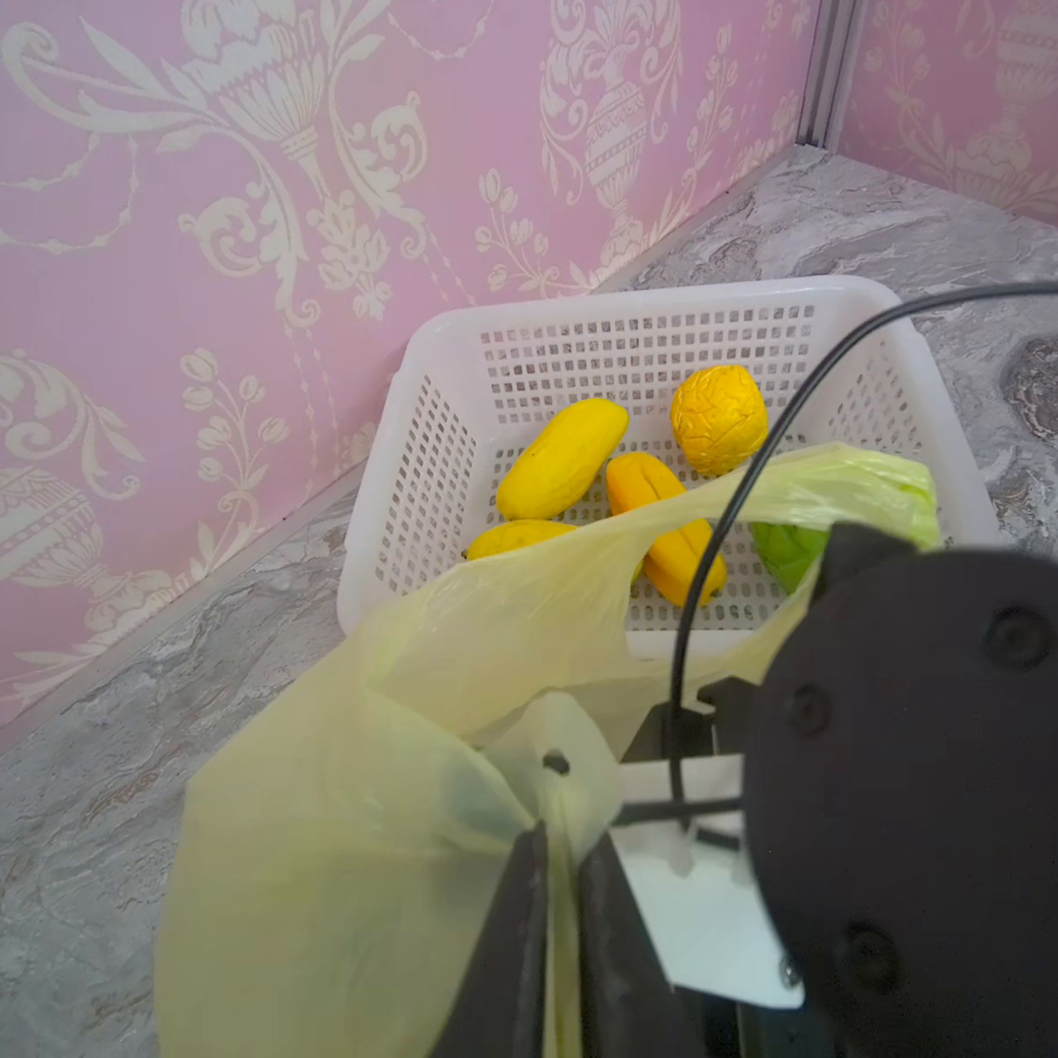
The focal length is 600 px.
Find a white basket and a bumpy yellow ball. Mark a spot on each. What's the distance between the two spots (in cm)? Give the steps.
White basket: pixel (495, 365), depth ≈ 46.2 cm
Bumpy yellow ball: pixel (719, 416), depth ≈ 42.2 cm
Offset across the image ≈ 16.9 cm
Depth offset = 46.2 − 42.2 = 4.0 cm
Total distance = √(offset across the image² + depth offset²) = √(16.9² + 4.0²) = 17.4 cm
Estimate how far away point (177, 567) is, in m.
0.490
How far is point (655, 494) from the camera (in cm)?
40.8
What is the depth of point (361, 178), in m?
0.422
